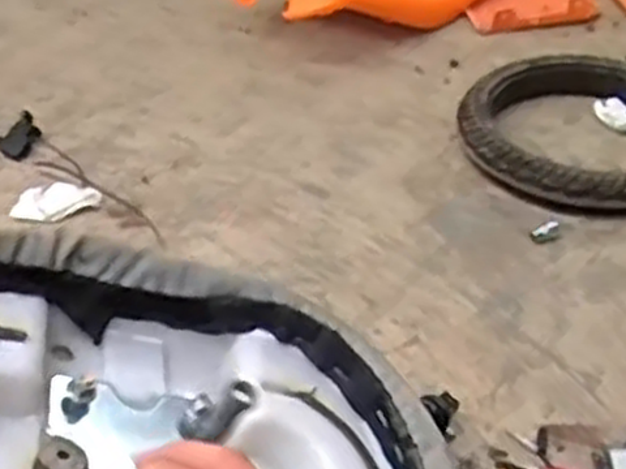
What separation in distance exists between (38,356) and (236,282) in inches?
4.11

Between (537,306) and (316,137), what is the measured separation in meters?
0.416

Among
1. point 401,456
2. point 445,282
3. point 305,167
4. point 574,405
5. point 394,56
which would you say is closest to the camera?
point 401,456

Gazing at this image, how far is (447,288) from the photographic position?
122.1cm

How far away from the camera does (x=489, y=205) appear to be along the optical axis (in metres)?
1.327

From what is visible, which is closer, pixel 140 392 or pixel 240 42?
pixel 140 392

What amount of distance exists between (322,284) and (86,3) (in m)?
0.768

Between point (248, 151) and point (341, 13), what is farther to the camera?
point (341, 13)

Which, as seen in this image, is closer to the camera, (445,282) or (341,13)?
(445,282)

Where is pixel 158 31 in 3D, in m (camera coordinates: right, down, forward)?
(-0.255, -0.335, 1.616)

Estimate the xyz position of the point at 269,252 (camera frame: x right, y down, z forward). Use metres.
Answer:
(-0.056, 0.022, 1.255)

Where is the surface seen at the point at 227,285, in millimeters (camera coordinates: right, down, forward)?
(-42, 25, 479)

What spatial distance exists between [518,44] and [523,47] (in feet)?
0.038

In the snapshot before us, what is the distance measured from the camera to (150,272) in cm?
46.4

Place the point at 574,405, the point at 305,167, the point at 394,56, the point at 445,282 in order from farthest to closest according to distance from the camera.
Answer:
the point at 394,56 > the point at 305,167 > the point at 445,282 > the point at 574,405

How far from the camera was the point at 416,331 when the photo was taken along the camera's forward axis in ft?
3.793

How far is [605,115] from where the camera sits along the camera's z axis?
1.412 metres

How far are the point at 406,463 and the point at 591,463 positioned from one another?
0.612 m

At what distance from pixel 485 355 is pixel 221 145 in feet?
1.702

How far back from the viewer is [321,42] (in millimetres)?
1626

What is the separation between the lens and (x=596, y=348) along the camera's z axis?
1.141 m

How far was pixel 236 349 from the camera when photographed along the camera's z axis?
0.484 meters

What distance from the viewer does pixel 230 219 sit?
128.9cm
